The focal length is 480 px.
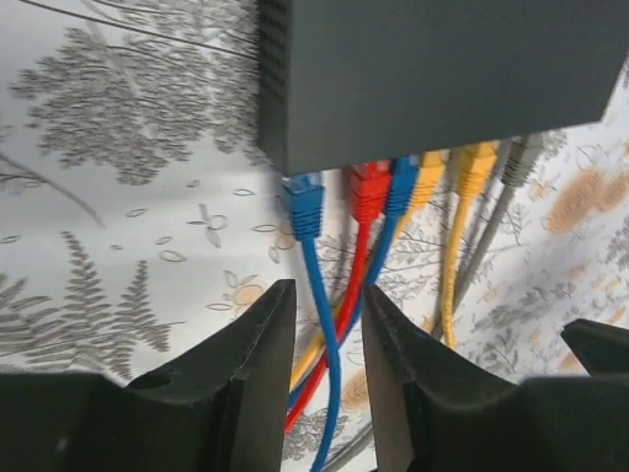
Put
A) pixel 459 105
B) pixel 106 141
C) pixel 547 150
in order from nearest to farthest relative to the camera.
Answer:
pixel 106 141, pixel 459 105, pixel 547 150

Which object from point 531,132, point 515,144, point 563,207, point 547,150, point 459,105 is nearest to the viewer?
point 459,105

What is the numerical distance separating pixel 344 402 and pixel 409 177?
0.542ft

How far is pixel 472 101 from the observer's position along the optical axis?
6.73 inches

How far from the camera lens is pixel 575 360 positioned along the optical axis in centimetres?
45.4

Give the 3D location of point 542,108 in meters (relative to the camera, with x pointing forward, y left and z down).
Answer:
(0.191, -0.092, -0.051)

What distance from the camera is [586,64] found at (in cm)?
18.8

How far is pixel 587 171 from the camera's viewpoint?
0.919 ft

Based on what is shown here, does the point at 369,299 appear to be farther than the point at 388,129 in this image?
No

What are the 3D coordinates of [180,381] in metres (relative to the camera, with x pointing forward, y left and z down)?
(0.074, 0.020, 0.022)

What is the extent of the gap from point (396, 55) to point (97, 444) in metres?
0.14

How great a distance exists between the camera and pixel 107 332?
18.7cm

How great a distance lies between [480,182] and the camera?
0.22 meters

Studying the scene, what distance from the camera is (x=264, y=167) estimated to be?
0.583 feet

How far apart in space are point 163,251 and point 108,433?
0.15 metres

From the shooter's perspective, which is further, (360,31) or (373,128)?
(373,128)

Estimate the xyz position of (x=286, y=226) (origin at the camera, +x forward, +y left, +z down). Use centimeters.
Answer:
(19.8, 1.1, -0.4)

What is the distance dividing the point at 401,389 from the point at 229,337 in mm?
42

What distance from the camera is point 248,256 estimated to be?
19.7 cm

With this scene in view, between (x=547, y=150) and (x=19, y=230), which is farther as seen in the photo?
(x=547, y=150)

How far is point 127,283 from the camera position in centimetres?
17.9

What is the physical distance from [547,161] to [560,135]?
0.049ft

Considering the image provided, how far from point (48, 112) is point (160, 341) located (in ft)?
0.34
